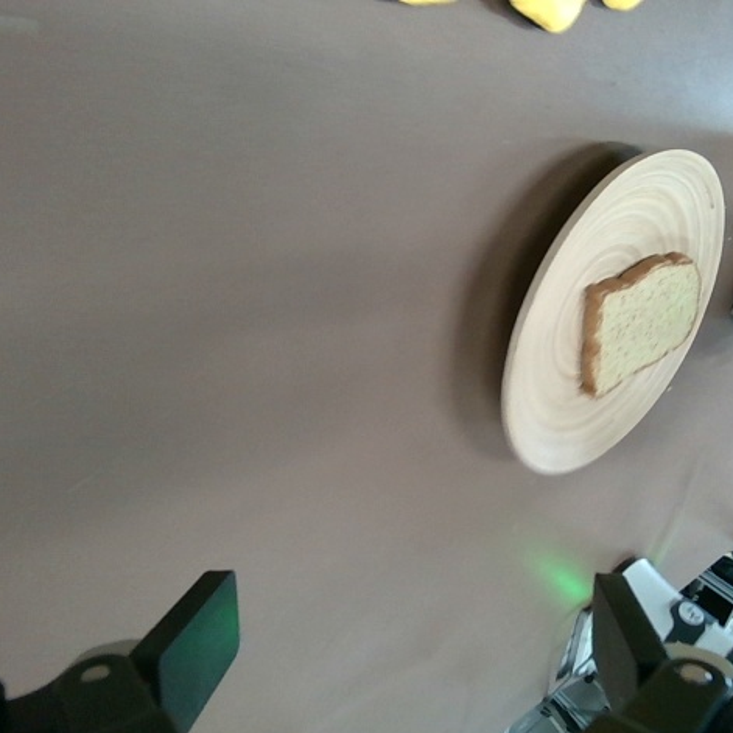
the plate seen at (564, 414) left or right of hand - right
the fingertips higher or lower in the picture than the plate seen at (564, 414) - lower
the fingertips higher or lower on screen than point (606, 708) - higher
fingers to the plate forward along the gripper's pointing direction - 39.2 centimeters
